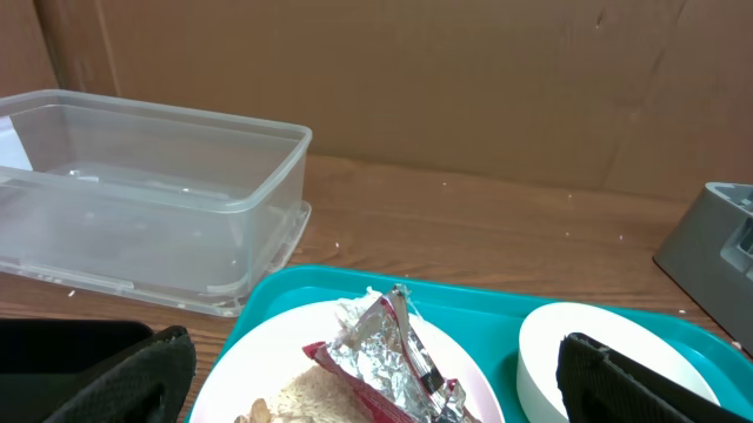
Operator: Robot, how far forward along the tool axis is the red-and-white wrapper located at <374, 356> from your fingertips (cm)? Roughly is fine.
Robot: about 9 cm
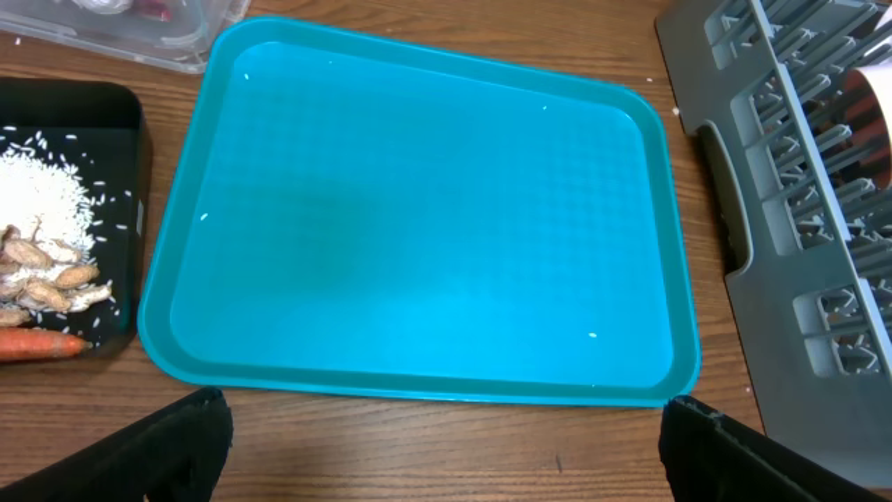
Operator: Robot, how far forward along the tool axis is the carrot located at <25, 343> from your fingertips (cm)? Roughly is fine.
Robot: about 13 cm
